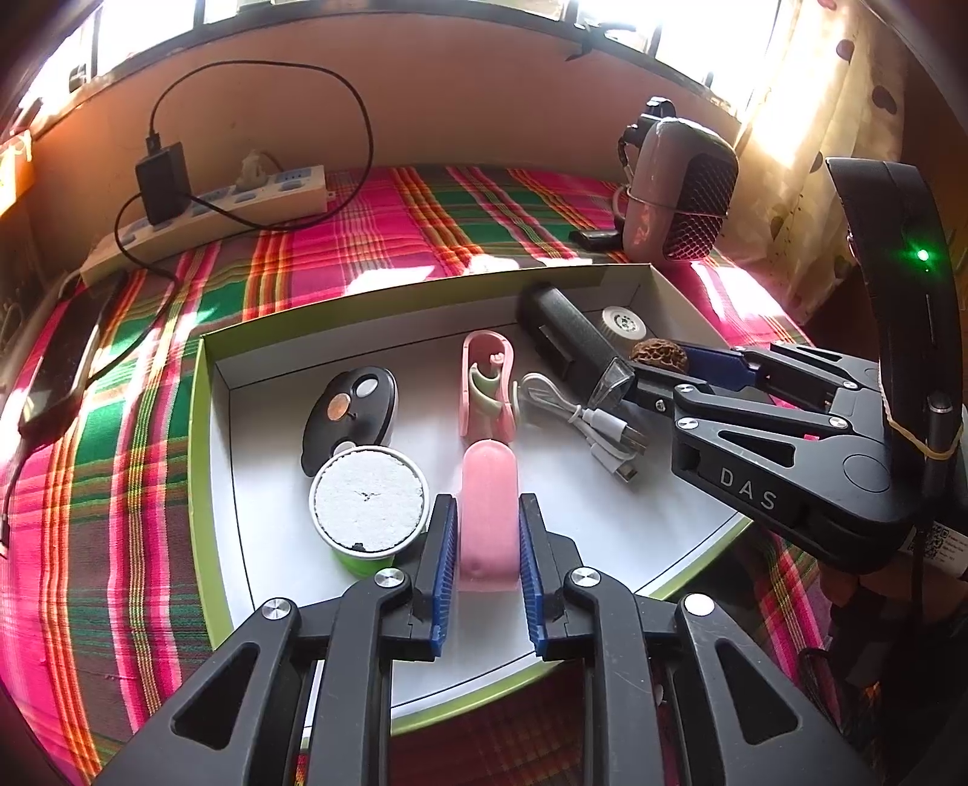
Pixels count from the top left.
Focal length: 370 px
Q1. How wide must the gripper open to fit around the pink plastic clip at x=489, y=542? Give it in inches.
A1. 0.7in

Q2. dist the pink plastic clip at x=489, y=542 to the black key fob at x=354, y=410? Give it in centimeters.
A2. 6.4cm

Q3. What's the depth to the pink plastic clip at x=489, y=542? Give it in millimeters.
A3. 103mm

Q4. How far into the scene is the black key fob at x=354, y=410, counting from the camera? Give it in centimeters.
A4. 12.5cm

